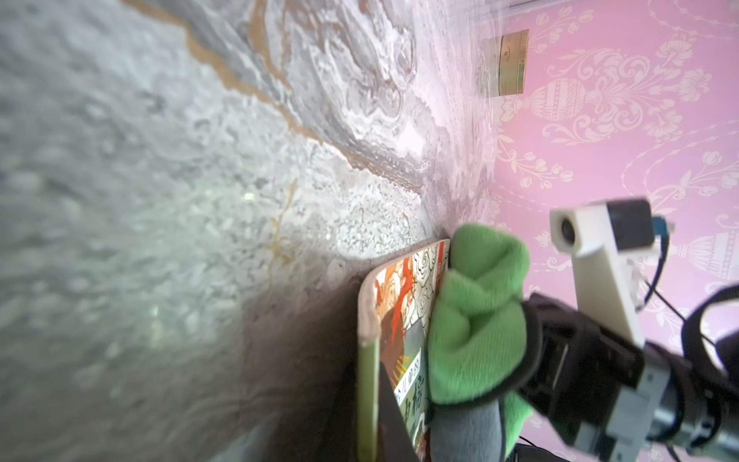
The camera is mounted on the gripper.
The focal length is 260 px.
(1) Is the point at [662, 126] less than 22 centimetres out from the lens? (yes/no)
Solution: no
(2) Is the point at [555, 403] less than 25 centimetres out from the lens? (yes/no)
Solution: yes
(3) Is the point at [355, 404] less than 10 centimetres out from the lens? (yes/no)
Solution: yes
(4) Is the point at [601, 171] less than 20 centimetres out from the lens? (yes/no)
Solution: no
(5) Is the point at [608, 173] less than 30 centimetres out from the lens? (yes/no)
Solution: no
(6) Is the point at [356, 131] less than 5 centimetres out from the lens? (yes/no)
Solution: no
